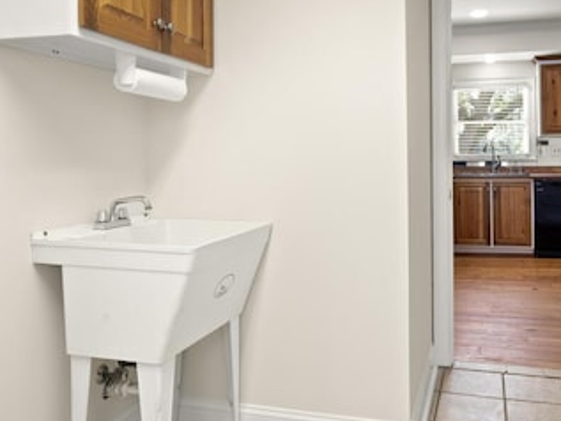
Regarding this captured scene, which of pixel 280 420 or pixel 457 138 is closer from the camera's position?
pixel 280 420

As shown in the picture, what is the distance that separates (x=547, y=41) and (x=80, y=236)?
526 cm

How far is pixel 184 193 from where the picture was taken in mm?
2307

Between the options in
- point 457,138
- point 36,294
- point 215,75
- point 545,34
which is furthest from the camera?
point 457,138

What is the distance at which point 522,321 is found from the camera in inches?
140

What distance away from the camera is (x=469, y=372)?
2789mm

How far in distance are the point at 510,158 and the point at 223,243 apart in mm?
5521

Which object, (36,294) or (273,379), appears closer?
(36,294)

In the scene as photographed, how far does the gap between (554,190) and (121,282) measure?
525 cm

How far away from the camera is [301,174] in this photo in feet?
6.92

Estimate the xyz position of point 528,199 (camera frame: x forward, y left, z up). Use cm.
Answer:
(571, -288, 13)

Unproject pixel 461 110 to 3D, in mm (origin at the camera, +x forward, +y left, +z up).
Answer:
(6515, -2365, 1307)

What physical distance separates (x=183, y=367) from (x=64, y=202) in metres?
0.88

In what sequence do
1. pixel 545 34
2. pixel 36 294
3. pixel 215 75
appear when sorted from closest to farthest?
pixel 36 294
pixel 215 75
pixel 545 34

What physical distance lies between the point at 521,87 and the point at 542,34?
39.6 inches

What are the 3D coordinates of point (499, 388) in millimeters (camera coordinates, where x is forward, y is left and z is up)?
(2563, -1120, -907)

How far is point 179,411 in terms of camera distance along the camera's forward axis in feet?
7.83

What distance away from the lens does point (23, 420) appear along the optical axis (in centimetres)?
184

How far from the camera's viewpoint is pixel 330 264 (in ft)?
6.87

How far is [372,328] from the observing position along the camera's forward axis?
2.05 m

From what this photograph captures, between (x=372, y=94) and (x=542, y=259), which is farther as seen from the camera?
(x=542, y=259)

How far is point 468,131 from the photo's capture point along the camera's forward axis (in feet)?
21.4

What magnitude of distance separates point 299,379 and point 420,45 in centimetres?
161
